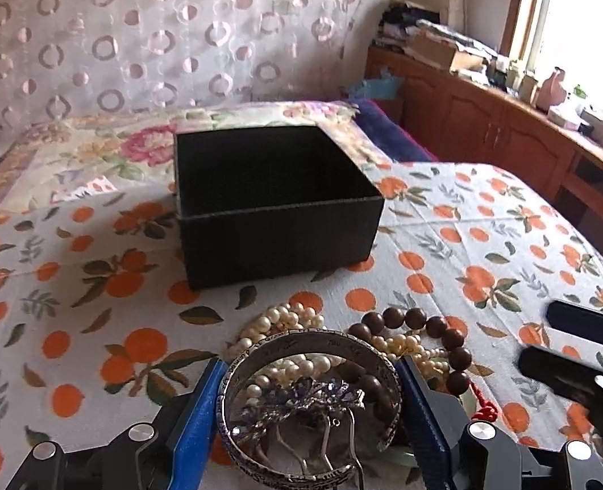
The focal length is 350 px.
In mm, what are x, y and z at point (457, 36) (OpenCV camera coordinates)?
(781, -1094, 1441)

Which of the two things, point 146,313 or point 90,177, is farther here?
point 90,177

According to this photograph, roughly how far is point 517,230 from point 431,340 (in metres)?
0.204

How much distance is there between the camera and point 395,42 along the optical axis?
188.8cm

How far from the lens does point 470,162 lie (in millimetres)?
1497

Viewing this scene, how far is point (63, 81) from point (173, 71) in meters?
0.662

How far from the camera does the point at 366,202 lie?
0.212 meters

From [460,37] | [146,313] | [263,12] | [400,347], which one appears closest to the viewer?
[400,347]

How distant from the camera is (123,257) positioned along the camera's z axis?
0.234m

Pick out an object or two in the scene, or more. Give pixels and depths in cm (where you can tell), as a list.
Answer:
- low wooden cabinet [512, 133]: 123.8 cm
- floral quilt [103, 150]: 96.9 cm
- silver bangle [307, 403]
- silver hair comb [313, 435]: 15.3 cm
- black box [273, 202]

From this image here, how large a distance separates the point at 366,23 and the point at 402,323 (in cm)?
229.4

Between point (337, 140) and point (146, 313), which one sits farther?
point (337, 140)

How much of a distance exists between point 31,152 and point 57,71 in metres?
0.987

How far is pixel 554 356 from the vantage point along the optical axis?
4.91 inches

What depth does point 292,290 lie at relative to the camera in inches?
8.91

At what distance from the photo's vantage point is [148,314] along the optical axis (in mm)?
199

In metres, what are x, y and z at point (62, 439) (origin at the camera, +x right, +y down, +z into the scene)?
(-0.125, 0.097, 0.128)

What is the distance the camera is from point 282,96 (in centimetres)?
206.5
